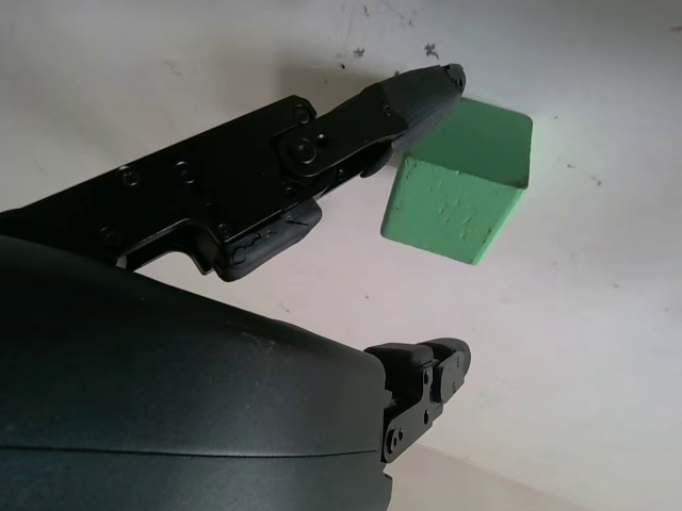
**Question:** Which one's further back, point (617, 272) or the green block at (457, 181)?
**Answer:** Point (617, 272)

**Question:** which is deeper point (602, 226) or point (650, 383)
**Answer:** Point (650, 383)

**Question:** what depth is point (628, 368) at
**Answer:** 307 mm

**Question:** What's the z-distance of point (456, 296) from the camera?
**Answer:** 299 mm

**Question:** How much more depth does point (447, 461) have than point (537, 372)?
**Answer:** 259 mm

